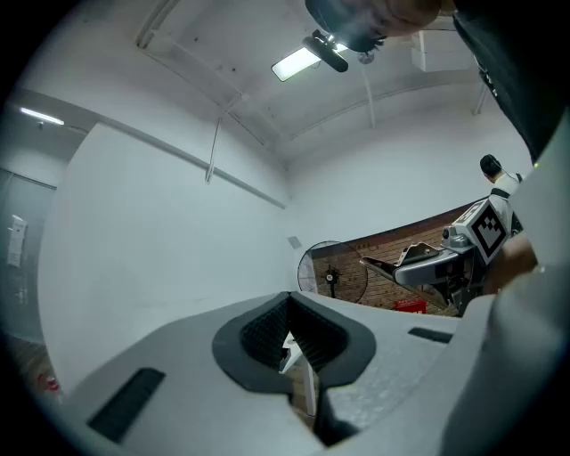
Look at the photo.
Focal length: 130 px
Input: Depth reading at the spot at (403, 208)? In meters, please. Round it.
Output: 1.4 m.
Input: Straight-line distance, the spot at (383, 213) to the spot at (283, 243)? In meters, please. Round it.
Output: 1.4 m.
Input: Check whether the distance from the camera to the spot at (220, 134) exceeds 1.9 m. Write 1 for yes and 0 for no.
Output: 0
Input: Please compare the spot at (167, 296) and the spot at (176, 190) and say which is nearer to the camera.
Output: The spot at (167, 296).
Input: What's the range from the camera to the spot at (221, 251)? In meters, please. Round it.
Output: 1.0 m.
